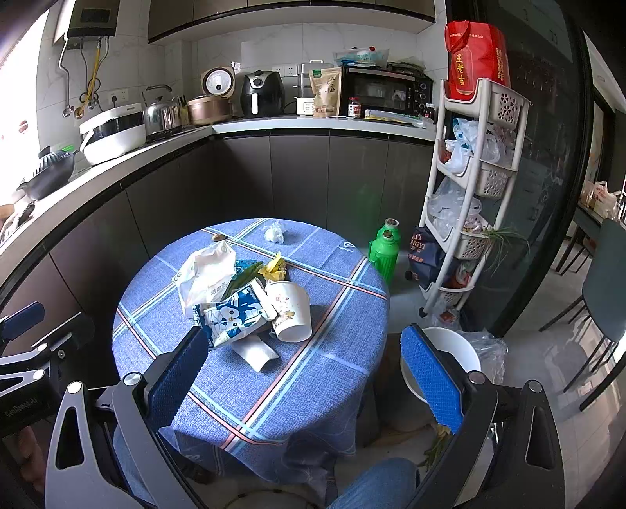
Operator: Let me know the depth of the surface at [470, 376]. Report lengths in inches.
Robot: roughly 2.5 inches
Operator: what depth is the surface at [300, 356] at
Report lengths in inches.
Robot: roughly 13.3 inches
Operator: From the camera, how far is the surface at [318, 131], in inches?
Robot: roughly 41.8 inches
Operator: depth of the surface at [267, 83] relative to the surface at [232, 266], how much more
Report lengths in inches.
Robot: roughly 25.7 inches
